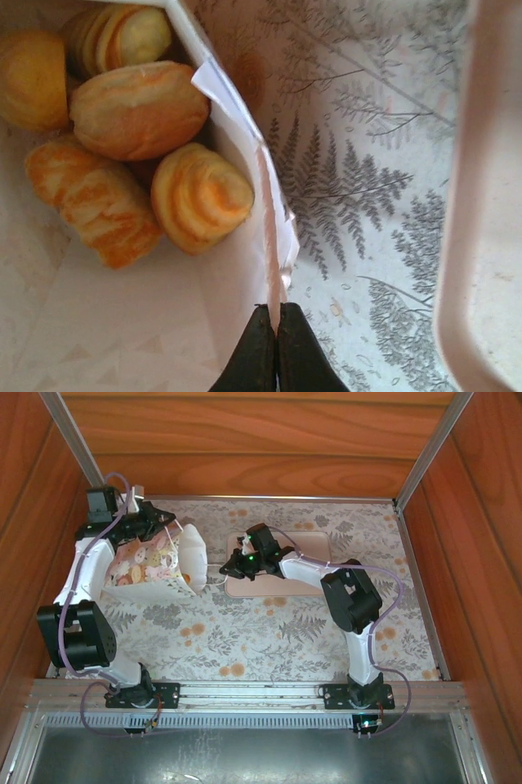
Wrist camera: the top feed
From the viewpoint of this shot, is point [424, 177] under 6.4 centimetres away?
Nope.
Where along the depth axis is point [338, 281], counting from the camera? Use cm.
20.2 centimetres.
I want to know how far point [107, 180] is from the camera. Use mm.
186 millimetres.
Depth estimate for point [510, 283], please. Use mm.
119 millimetres.
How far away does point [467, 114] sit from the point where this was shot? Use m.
0.123 metres.
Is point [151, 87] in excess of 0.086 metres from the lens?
Yep.
